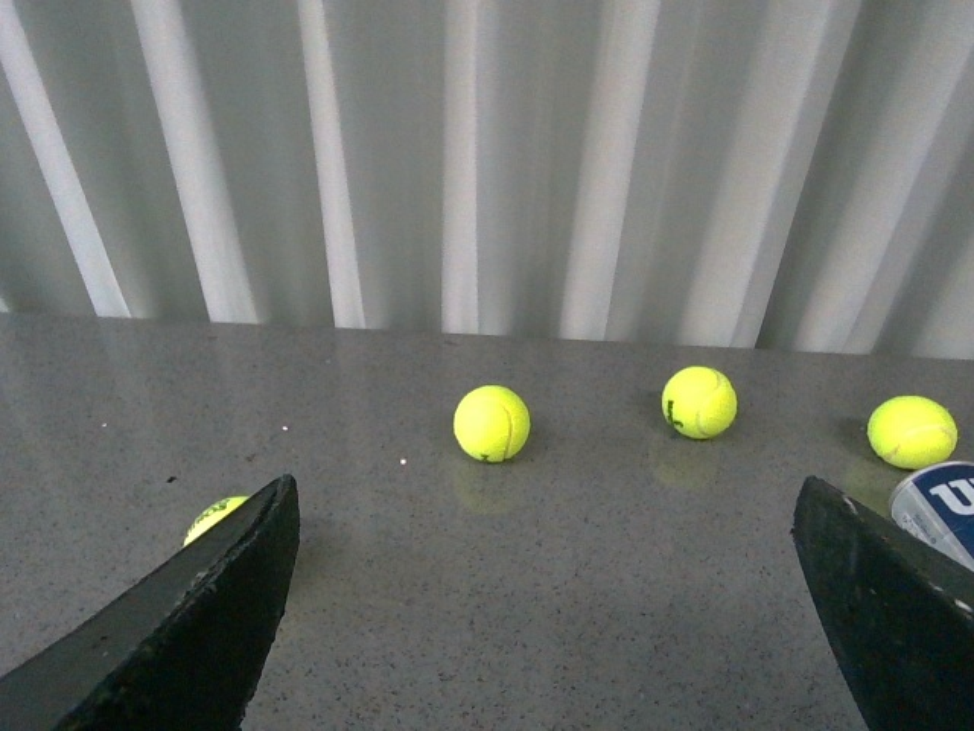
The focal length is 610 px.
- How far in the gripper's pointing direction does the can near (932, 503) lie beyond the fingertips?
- Around 21.7 cm forward.
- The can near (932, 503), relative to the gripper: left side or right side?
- Right, that's it.
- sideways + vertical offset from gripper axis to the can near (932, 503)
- Go 28.0 cm right and 19.7 cm down.
